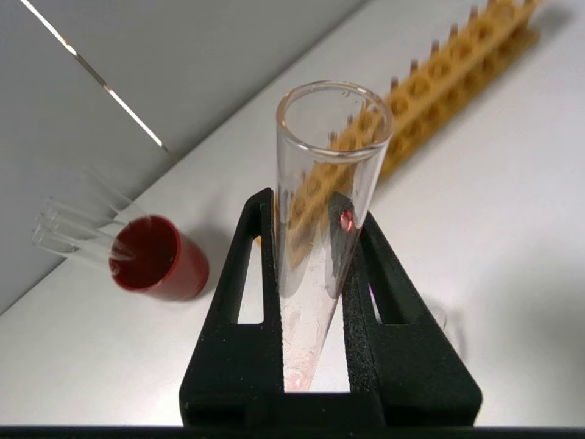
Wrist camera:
Q1. please estimate depth for the spot at (45, 47)
In mm, please.
A1. 338 millimetres

Q2. Tell me how far into the scene the spot at (508, 183) sits, measured from the camera. In mm, please.
A2. 431 millimetres

Q3. Is the spot at (155, 48) less than 190 millimetres from the camera?
A3. No

